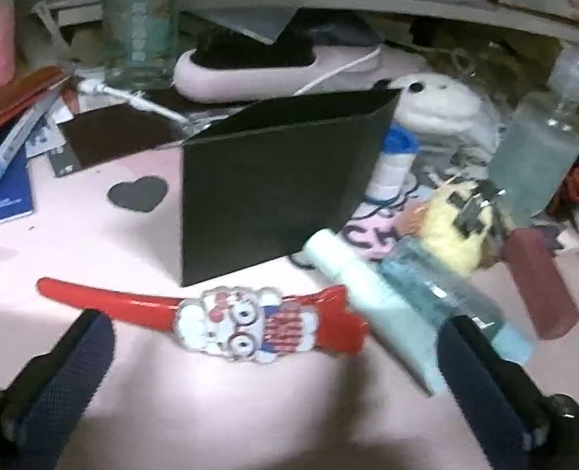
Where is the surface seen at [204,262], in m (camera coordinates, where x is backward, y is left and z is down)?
(-0.150, 0.031, 0.010)

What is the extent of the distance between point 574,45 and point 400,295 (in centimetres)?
35.3

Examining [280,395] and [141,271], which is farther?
[141,271]

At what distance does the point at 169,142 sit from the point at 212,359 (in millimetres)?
128

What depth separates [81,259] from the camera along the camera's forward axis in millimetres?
153

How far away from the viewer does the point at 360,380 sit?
0.14m

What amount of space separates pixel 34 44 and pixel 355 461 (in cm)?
32.3

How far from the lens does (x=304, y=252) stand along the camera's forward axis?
6.63 inches

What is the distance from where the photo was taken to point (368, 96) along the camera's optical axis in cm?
15.4

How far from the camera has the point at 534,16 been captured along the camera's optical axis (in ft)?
0.97

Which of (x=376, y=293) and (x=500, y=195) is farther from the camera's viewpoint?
(x=500, y=195)

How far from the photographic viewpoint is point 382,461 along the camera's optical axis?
12.1 cm

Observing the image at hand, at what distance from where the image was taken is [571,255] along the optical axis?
0.21 meters

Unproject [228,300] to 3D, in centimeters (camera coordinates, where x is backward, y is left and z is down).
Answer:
(-12.8, 1.9, 2.1)

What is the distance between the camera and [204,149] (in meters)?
0.11

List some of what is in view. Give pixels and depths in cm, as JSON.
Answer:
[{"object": "red hair clip", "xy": [236, 322], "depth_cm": 13.0}, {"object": "open dark container", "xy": [272, 188], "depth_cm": 13.9}, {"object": "pale tube", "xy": [369, 291], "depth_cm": 15.6}]

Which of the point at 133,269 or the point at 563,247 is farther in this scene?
the point at 563,247

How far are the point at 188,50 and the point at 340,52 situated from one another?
0.357 feet
